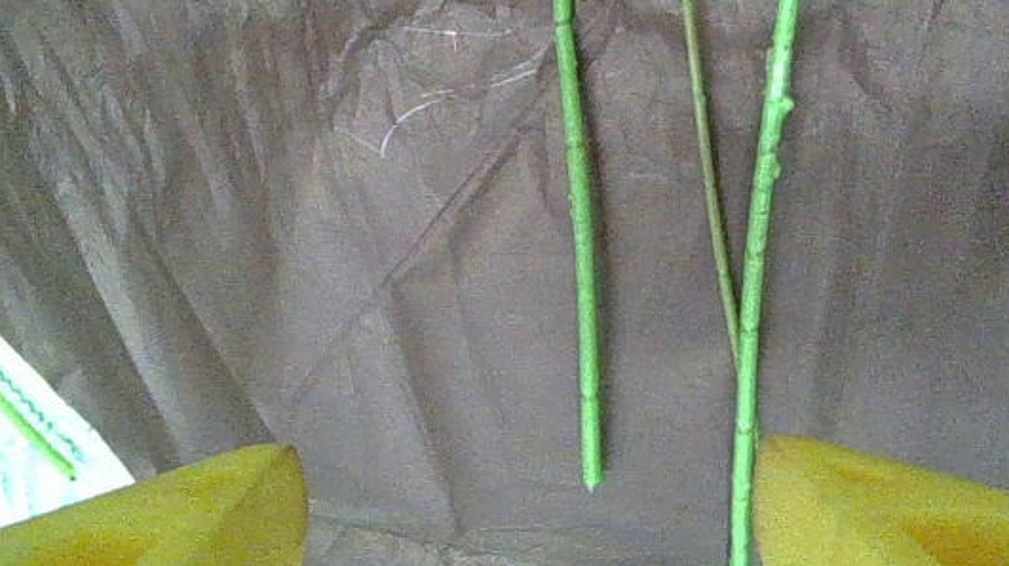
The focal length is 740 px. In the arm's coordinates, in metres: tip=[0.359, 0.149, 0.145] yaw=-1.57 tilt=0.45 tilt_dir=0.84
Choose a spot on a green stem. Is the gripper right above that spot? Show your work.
Green stem: pixel (740, 546)
Going straight down, the gripper lands at: (676, 255)
Gap right in the image ~ 0.021 m
Gap up in the image ~ -0.087 m
Image right, in the arm's axes = (cos(yaw), sin(yaw)) = (cos(-1.57), sin(-1.57)) = (0.001, -1.000)
Image up, in the arm's axes = (-sin(yaw), cos(yaw)) = (1.000, 0.001)
Move = gap right * image right + gap up * image up = 0.021 * (0.001, -1.000) + (-0.087) * (1.000, 0.001) = (-0.087, -0.021) m
New position = tip + move = (0.359, 0.149) + (-0.087, -0.021) = (0.272, 0.128) m
Distance to move = sqrt((-0.087)**2 + (-0.021)**2) = 0.089 m
Lined up (within 0.02 m)? 0.089 >= 0.02, so no
